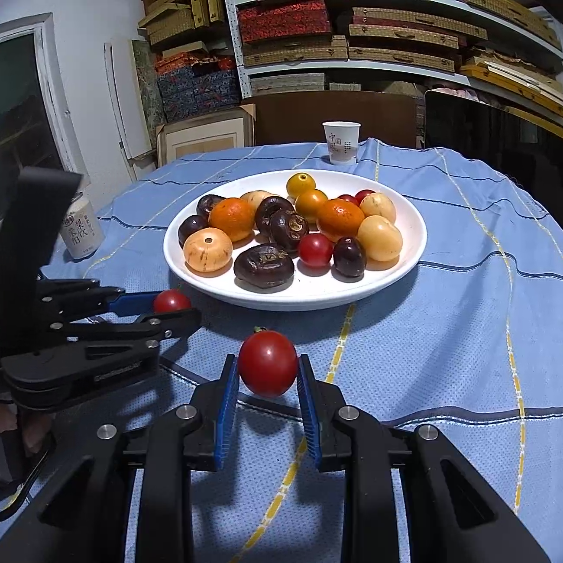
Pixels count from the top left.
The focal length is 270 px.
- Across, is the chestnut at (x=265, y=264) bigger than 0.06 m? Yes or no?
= no
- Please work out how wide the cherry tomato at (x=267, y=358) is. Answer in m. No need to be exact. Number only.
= 0.03
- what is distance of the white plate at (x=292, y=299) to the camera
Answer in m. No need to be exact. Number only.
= 0.16
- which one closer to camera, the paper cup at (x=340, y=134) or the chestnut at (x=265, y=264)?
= chestnut
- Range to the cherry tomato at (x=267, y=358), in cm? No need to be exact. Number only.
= 11
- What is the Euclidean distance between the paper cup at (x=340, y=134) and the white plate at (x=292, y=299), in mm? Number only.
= 408
